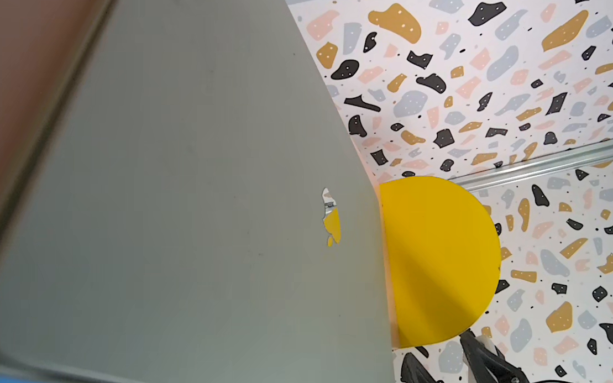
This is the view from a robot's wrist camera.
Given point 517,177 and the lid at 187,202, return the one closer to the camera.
The lid at 187,202.
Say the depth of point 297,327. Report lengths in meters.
0.164 m.
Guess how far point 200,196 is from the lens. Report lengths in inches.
4.8 in.
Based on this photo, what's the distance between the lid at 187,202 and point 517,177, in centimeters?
75.3 cm.
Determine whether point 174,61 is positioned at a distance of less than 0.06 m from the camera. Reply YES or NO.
NO.
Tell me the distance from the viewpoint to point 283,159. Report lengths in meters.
0.186 m.
